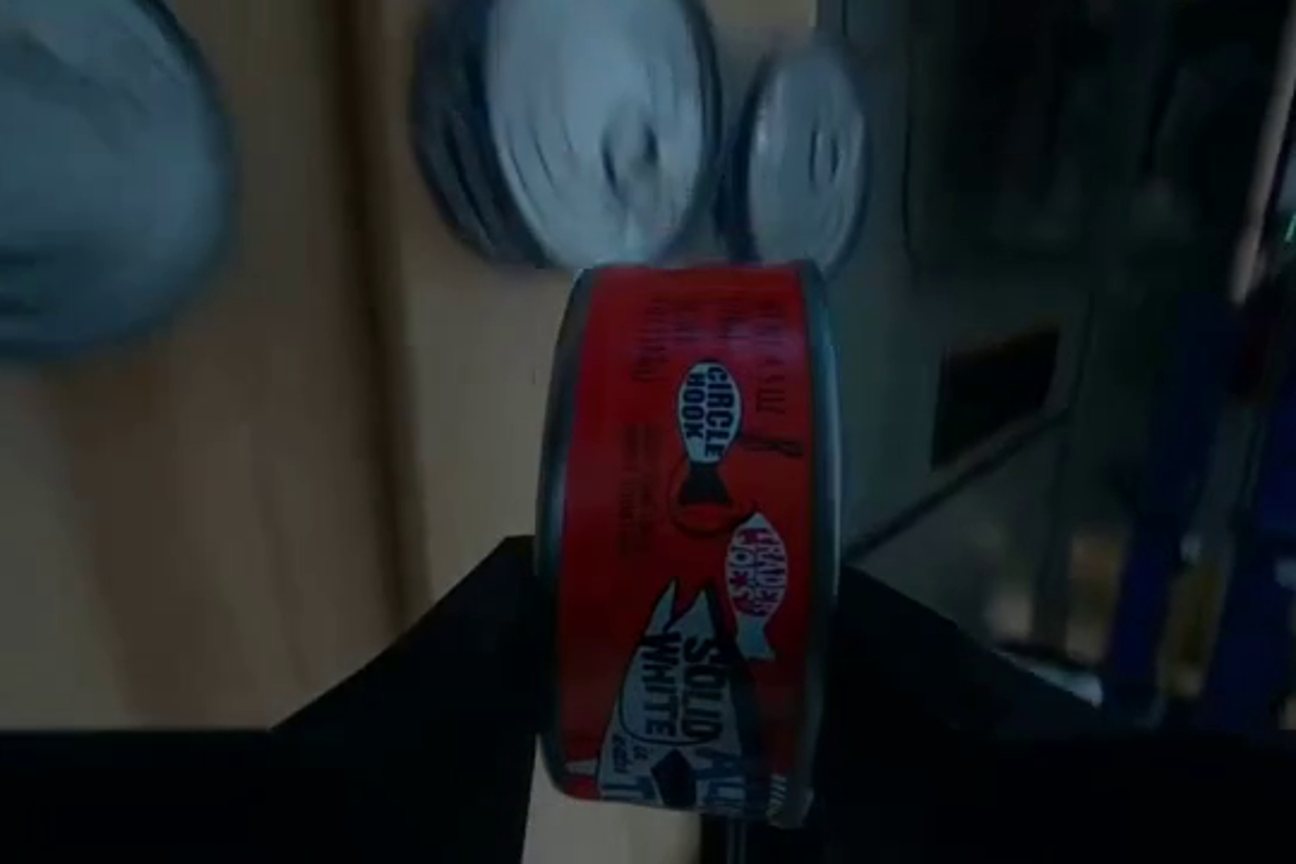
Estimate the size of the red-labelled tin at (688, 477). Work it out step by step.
Actual size ≈ 6.4 cm
Opposite edges: (688, 270), (688, 810)
Size in the image = 810 - 270 = 540 px
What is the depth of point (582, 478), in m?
0.084
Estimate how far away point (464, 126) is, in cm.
18.0
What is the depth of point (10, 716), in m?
0.190
